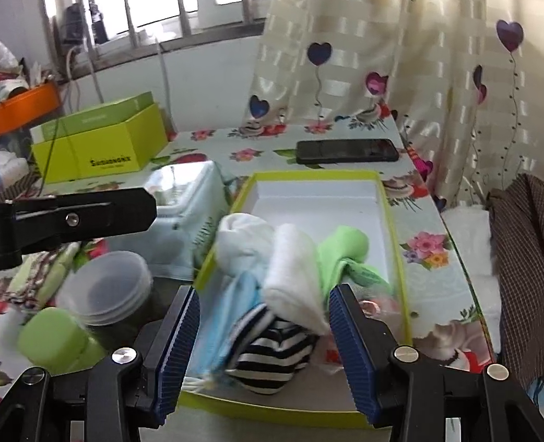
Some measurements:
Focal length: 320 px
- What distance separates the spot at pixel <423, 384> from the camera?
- Around 6 centimeters.
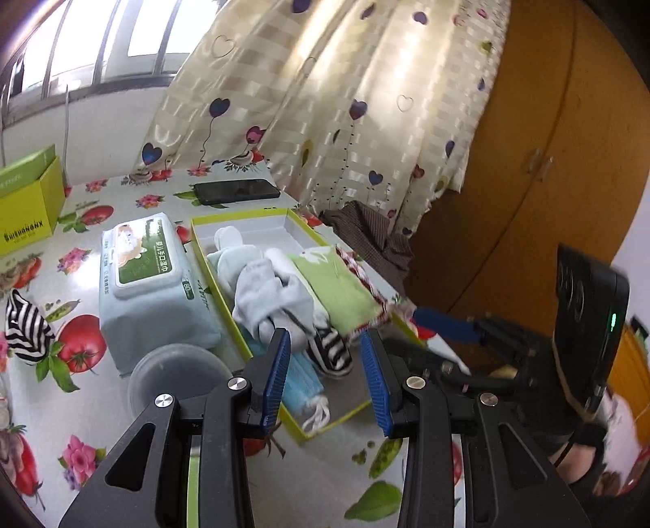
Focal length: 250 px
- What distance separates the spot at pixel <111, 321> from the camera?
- Around 13 centimeters.
